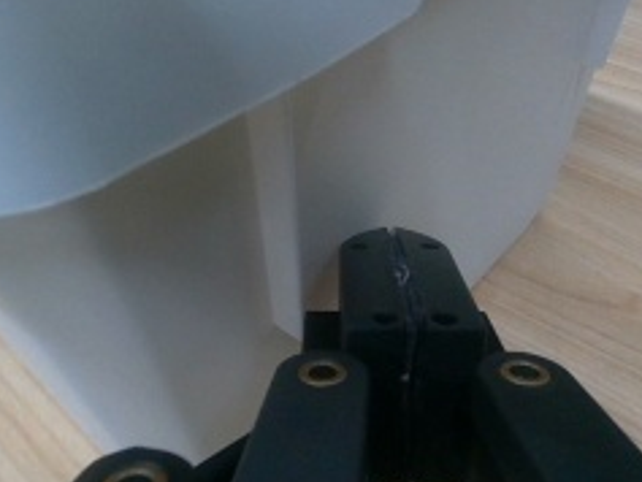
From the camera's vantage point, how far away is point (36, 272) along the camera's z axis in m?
0.067

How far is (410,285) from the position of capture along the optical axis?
87 mm

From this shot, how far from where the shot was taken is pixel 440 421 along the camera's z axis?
0.262ft

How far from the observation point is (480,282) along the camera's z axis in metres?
0.184

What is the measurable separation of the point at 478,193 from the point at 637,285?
6.8cm

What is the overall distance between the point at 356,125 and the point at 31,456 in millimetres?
126

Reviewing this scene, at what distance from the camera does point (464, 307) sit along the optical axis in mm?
81

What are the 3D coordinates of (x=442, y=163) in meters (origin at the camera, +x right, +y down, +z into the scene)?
(0.025, -0.016, 0.121)

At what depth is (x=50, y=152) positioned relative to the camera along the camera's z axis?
48mm

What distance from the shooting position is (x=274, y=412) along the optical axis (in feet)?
0.213

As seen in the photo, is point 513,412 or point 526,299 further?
point 526,299

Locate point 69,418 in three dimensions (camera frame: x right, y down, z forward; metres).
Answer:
(-0.068, 0.048, 0.158)

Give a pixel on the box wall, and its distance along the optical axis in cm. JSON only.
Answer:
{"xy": [204, 255], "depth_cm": 8.0}

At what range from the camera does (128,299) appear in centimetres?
7.4

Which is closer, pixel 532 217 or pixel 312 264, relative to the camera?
pixel 312 264

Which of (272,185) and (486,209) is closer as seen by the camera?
(272,185)

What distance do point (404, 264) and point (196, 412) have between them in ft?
0.136

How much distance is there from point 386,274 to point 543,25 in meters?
0.081
